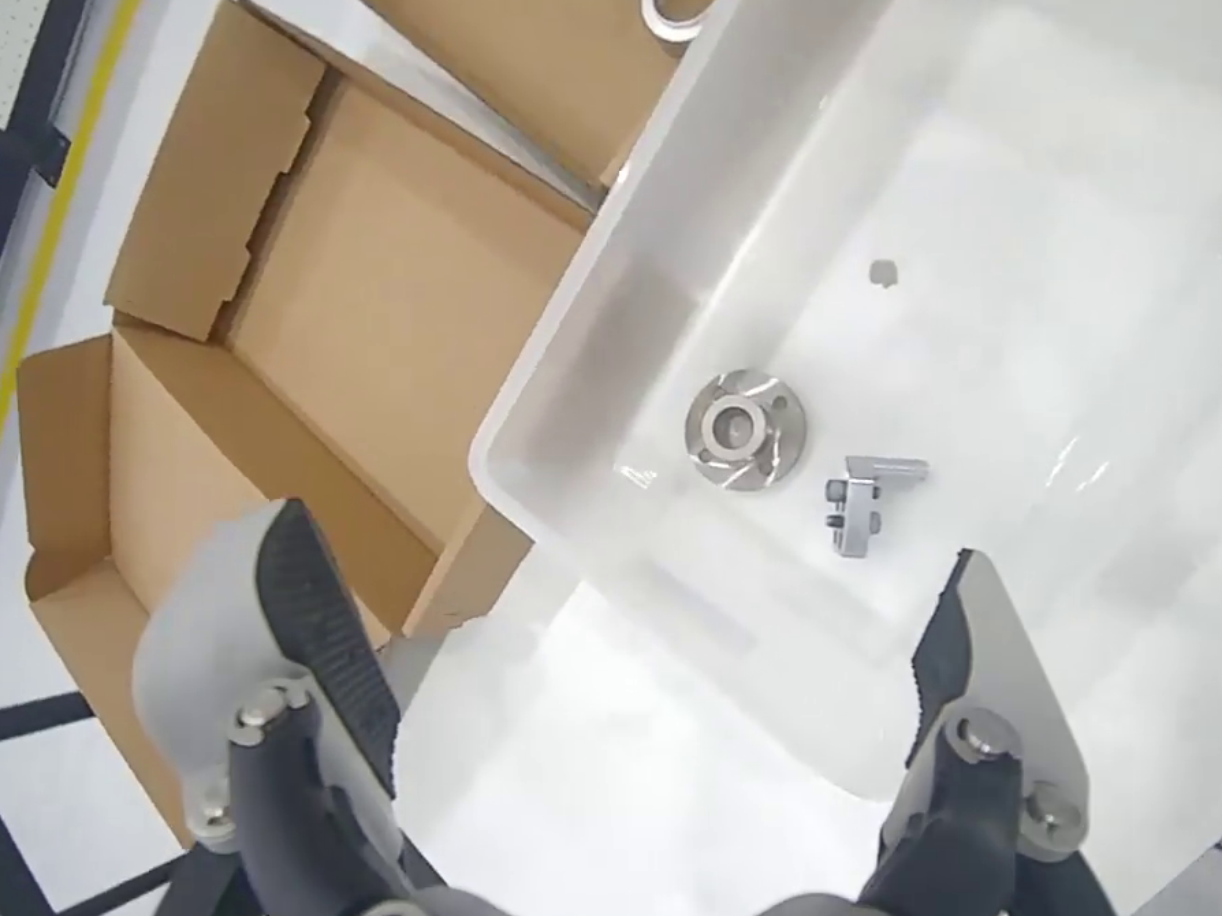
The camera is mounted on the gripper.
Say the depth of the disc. The disc sits about 29.2 centimeters away.
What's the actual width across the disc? That'd be about 5.3 centimeters.
